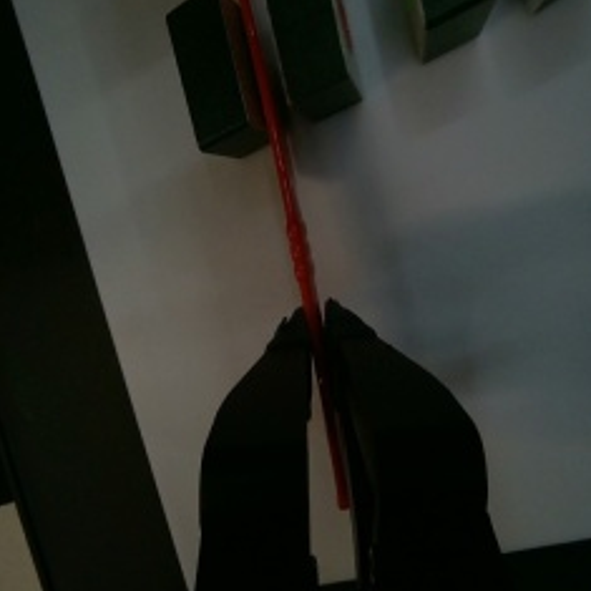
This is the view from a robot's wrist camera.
### between the end block seen at (220, 84) and the spot at pixel (355, 340) which is further from camera
the end block seen at (220, 84)

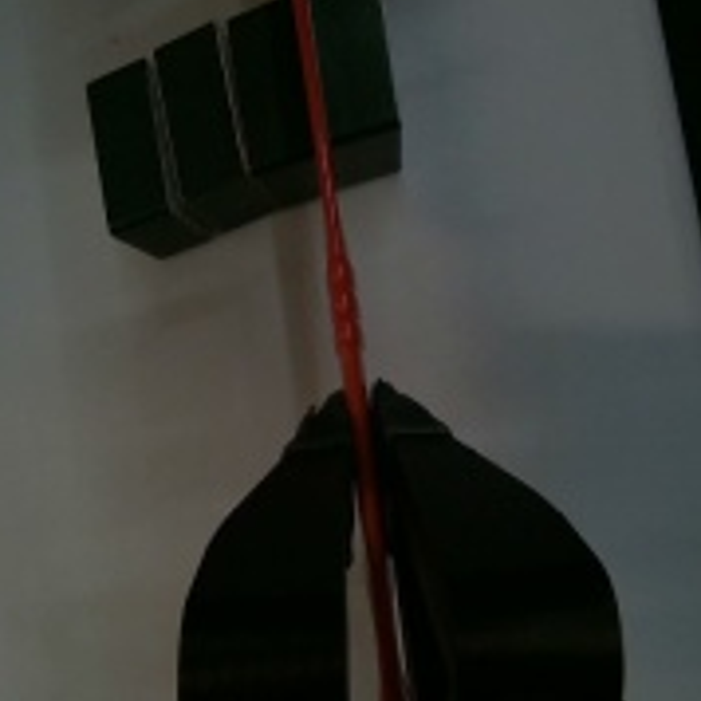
### between the spot at pixel (72, 88) and the spot at pixel (250, 545) which is further from camera
the spot at pixel (72, 88)

